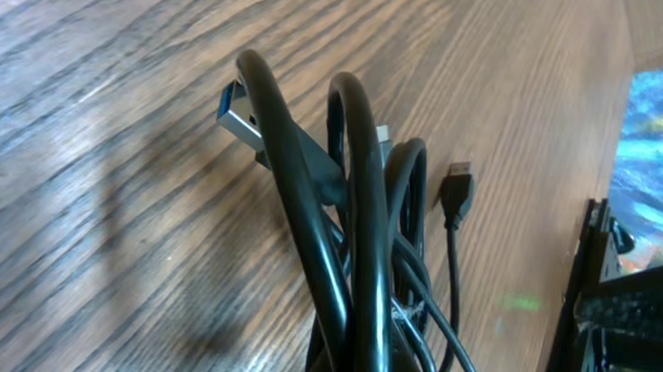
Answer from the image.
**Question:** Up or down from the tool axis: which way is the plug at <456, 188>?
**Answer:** down

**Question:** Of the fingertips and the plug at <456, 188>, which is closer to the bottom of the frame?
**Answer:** the fingertips

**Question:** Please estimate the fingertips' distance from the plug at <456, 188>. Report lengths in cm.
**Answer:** 15.6 cm

